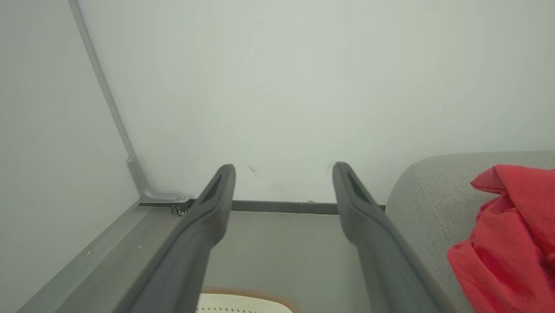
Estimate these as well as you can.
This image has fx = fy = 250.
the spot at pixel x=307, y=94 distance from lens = 73.4 centimetres
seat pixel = x=424, y=208
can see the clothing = Y
